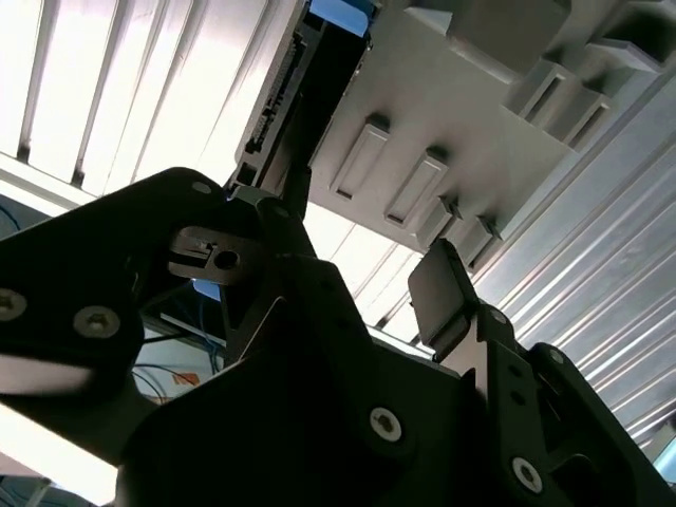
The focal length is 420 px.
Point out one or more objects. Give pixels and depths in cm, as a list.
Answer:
- disk (300,107): 13.6 cm

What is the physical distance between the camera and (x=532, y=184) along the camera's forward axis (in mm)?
306

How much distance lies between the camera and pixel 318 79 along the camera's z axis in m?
0.131

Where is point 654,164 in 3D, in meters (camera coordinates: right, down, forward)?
(0.231, -0.064, 0.301)

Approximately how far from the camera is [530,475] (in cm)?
6.7

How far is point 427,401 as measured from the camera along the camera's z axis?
0.266 ft

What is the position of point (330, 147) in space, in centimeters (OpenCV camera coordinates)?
(-0.5, -7.2, 29.1)

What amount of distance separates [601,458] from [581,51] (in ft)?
0.836

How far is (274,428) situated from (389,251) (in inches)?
11.31

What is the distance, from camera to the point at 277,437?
0.210ft

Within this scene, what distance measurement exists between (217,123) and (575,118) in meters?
0.236

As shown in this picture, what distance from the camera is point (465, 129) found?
0.931 ft

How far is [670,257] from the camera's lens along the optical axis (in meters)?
0.343

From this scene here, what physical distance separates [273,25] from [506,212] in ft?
0.694

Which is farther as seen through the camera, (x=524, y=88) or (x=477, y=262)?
(x=477, y=262)

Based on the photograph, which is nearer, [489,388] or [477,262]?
[489,388]

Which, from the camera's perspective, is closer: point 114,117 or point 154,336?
point 114,117

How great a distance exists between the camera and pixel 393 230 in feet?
1.074
